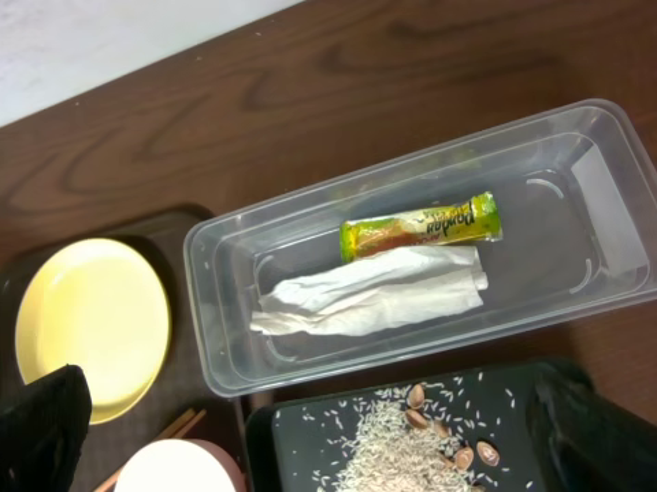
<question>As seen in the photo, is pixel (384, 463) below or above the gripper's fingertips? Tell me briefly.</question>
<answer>In the photo, pixel (384, 463) is below the gripper's fingertips.</answer>
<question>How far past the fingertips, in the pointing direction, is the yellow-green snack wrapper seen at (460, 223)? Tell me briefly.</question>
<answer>Close to 0.267 m.</answer>
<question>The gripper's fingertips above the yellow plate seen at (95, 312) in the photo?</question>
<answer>No.</answer>
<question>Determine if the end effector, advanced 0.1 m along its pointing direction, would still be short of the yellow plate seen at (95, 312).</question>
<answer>Yes</answer>
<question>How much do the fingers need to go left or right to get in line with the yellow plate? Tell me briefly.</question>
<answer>Roughly 0.224 m to the left.</answer>
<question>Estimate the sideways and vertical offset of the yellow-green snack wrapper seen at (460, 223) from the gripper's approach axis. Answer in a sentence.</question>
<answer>It's 0.127 m to the right and 0.064 m down.</answer>
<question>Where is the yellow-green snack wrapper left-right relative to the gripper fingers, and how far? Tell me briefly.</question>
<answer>From here, 0.127 m to the right.</answer>
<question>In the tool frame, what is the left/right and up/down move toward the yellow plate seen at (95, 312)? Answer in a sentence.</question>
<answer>To line the gripper up with the yellow plate seen at (95, 312) in its own frame, it should move 0.224 m to the left and 0.191 m down.</answer>
